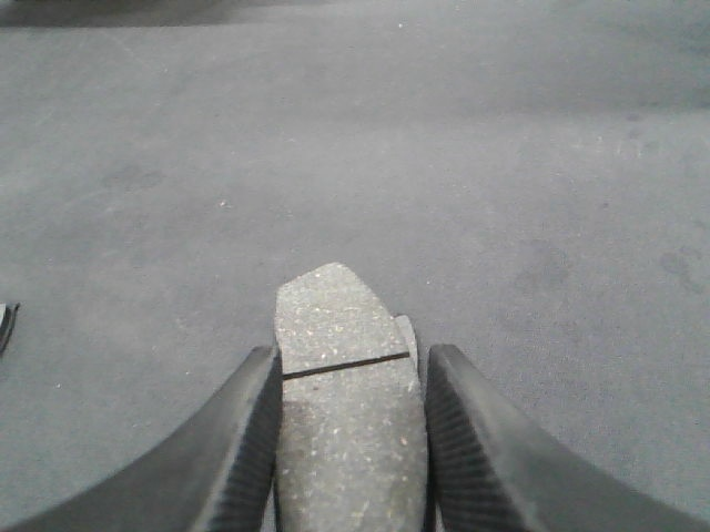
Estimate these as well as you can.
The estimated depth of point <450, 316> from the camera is 17.3 inches.
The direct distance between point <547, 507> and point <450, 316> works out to 14.9 inches.
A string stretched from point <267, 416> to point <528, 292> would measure 14.9 inches.
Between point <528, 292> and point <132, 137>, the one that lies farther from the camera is point <132, 137>.
